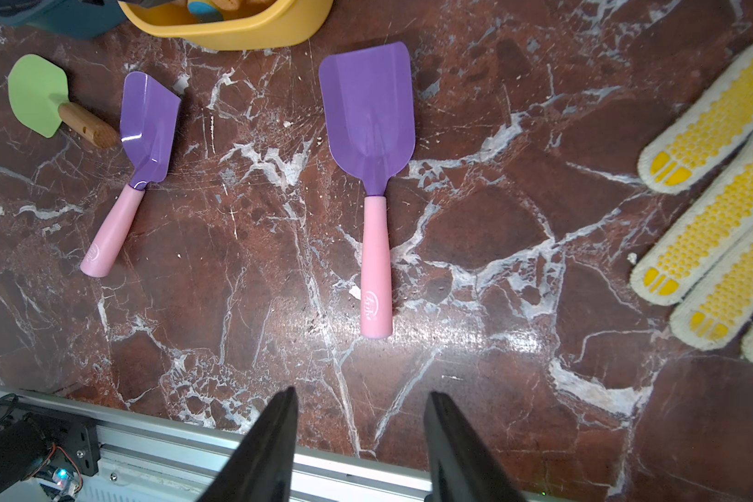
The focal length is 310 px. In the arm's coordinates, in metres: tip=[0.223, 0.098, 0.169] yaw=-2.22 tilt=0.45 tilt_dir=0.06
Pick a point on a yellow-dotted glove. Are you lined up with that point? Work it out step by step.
Yellow-dotted glove: at (714, 275)
Going straight down, the gripper lands at: (422, 268)
Gap right in the image ≈ 0.181 m
Gap up in the image ≈ 0.012 m (measured in the arm's xy plane; from this camera angle, the point appears below the landing spot)
Image right, in the arm's axes = (cos(yaw), sin(yaw)) = (cos(-2.22), sin(-2.22)) = (-0.605, -0.797)
Image up, in the arm's axes = (-sin(yaw), cos(yaw)) = (0.797, -0.605)
Move = gap right × image right + gap up × image up = 0.181 × (-0.605, -0.797) + 0.012 × (0.797, -0.605) = (-0.100, -0.152) m
Target = tip + move = (0.223, 0.098) + (-0.100, -0.152) = (0.123, -0.054) m
Distance to move = √((-0.100)² + (-0.152)²) = 0.182 m
Lined up (within 0.02 m)? 0.182 ≥ 0.02, so no
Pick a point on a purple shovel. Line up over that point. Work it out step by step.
Purple shovel: at (150, 104)
Going straight down, the gripper lands at: (422, 268)
Gap right in the image ≈ -0.255 m
Gap up in the image ≈ 0.133 m
Image right, in the arm's axes = (cos(yaw), sin(yaw)) = (cos(-2.22), sin(-2.22)) = (-0.605, -0.797)
Image up, in the arm's axes = (-sin(yaw), cos(yaw)) = (0.797, -0.605)
Move = gap right × image right + gap up × image up = -0.255 × (-0.605, -0.797) + 0.133 × (0.797, -0.605) = (0.260, 0.123) m
Target = tip + move = (0.223, 0.098) + (0.260, 0.123) = (0.483, 0.221) m
Distance to move = √(0.260² + 0.123²) = 0.288 m
Already lined up (within 0.02 m)? 0.288 ≥ 0.02, so no
